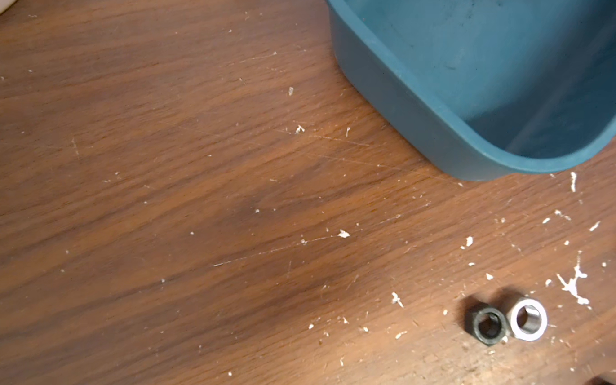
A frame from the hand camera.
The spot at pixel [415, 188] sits 18.6 centimetres from the camera.
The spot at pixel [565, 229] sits 17.5 centimetres from the camera.
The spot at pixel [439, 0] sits 20.6 centimetres from the camera.
